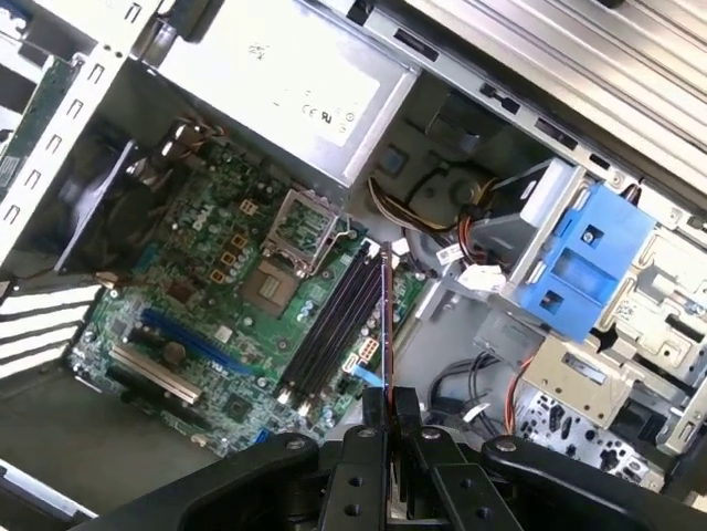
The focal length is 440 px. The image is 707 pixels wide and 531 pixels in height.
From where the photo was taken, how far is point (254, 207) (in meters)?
0.384

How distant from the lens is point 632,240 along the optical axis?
0.241 meters

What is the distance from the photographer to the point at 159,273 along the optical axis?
15.43 inches

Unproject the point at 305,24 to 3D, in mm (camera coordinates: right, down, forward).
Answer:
(-28, -139, 246)

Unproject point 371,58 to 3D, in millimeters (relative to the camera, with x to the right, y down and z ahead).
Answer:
(10, -121, 247)

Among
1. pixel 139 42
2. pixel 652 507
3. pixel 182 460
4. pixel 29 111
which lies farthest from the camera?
pixel 182 460

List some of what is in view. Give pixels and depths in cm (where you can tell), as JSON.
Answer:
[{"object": "ram", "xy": [383, 325]}, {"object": "blue drive bracket", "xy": [586, 254], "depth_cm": 24.1}]

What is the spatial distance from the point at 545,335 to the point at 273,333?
0.231 meters

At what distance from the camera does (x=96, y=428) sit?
0.346 metres

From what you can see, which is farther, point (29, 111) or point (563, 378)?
point (29, 111)

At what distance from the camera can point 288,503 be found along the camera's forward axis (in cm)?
10.1

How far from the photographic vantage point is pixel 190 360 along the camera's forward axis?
0.395 meters

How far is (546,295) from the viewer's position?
24.9 cm

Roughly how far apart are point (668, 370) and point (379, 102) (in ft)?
0.755

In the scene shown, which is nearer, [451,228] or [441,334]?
[451,228]

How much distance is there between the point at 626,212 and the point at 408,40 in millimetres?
155

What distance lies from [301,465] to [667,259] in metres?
0.251

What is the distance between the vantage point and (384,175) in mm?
400
